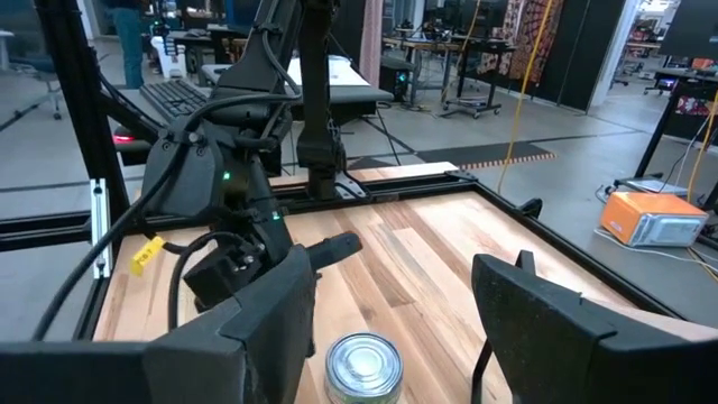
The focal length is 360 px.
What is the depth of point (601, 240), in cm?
239.8
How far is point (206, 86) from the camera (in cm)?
119.8
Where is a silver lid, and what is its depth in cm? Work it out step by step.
Location: (365, 366)
Edge pixels: (327, 365), (402, 365)
Apparent size = 402 - 327 = 75 px
Actual size ≈ 8.0 cm
Depth = focal length · actual size / apparent size = 360 · 8.0 / 75 = 38.4 cm
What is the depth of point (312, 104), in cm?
61.3
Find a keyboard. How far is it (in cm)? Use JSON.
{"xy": [175, 99], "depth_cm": 105.8}
